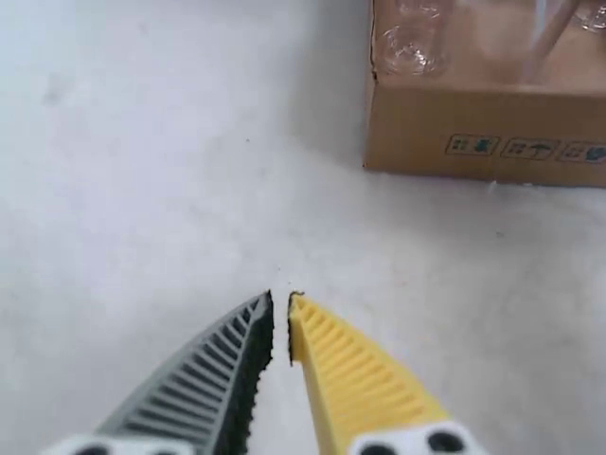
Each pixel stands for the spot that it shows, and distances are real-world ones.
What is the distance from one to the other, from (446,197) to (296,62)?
121 millimetres

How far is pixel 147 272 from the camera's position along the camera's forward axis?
0.615ft

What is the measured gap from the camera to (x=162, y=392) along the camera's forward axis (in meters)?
0.089

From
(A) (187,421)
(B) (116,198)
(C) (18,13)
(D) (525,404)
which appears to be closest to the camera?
(A) (187,421)

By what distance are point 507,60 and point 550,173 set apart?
0.078 meters

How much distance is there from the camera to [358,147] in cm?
21.6

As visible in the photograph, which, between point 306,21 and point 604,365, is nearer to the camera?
point 604,365

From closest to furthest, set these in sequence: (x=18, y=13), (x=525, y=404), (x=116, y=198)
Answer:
(x=525, y=404), (x=116, y=198), (x=18, y=13)

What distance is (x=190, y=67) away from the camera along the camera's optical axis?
0.253 metres

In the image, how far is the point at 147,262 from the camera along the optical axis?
190 mm

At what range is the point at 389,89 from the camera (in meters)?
0.156

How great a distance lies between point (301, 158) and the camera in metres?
0.214

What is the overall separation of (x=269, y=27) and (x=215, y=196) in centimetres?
12.7

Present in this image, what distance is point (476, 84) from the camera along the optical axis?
152 millimetres

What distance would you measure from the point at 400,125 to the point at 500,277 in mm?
75

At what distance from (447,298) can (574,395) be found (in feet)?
0.178

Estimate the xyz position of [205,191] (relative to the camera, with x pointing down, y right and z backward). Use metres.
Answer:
(-0.018, -0.048, -0.208)

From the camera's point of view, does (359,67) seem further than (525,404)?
Yes

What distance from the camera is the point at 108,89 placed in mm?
246

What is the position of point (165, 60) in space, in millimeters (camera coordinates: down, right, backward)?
(-101, -83, -257)

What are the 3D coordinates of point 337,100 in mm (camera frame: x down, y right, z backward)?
(-70, 18, -234)

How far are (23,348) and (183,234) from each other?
0.077 metres

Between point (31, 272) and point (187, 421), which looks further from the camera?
point (31, 272)
